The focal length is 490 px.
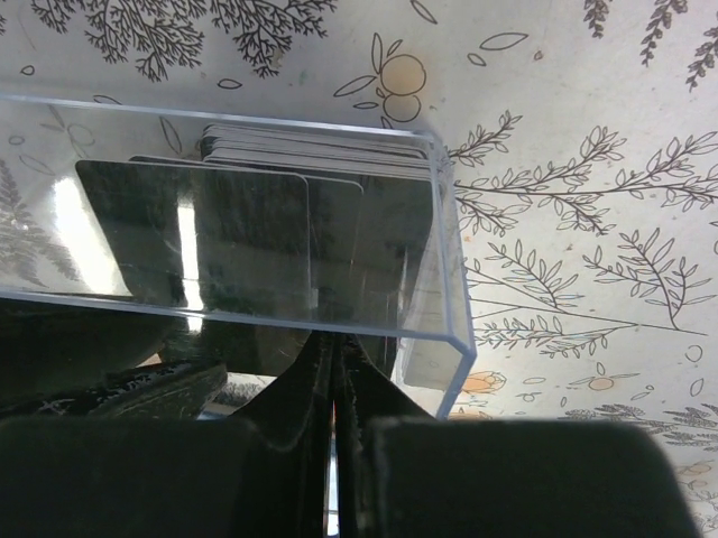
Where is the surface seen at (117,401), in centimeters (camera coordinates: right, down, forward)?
(-4.9, 2.7, 9.6)

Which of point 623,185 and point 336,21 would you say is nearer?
point 336,21

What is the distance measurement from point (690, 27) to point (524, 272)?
0.074 metres

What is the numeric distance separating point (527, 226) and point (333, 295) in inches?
2.41

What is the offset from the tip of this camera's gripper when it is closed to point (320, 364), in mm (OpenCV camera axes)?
(-1, 1, -43)

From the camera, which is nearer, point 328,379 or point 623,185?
point 328,379

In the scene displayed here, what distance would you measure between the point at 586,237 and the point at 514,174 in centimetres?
3.2

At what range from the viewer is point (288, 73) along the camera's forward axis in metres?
0.112

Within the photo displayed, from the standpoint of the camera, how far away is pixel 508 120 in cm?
11.7

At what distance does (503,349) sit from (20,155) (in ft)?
0.557

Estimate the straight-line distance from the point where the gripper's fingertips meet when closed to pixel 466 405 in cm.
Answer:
9.4

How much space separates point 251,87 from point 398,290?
0.195ft

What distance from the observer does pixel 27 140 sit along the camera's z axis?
0.129 metres

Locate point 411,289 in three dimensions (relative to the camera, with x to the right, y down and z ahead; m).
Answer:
(0.012, 0.005, 0.115)

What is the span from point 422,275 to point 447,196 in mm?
22

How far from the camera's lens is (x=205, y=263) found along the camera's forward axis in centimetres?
11.9

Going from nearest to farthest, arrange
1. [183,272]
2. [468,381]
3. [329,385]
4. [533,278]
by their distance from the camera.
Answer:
1. [329,385]
2. [183,272]
3. [533,278]
4. [468,381]

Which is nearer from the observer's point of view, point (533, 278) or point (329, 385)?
point (329, 385)

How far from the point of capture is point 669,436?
0.221 m

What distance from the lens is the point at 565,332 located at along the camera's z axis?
6.81 inches

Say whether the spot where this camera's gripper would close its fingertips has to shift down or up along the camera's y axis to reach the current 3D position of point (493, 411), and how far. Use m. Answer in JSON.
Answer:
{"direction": "down", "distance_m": 0.044}

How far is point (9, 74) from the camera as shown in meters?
0.115

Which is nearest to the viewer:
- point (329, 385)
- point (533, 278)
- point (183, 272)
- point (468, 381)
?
point (329, 385)

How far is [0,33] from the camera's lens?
4.26 inches

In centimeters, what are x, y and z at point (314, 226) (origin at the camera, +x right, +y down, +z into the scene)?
(-1.1, -1.0, 11.7)

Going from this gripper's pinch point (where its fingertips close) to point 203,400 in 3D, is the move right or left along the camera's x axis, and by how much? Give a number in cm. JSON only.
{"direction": "left", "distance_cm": 3.4}

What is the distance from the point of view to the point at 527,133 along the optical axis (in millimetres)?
119
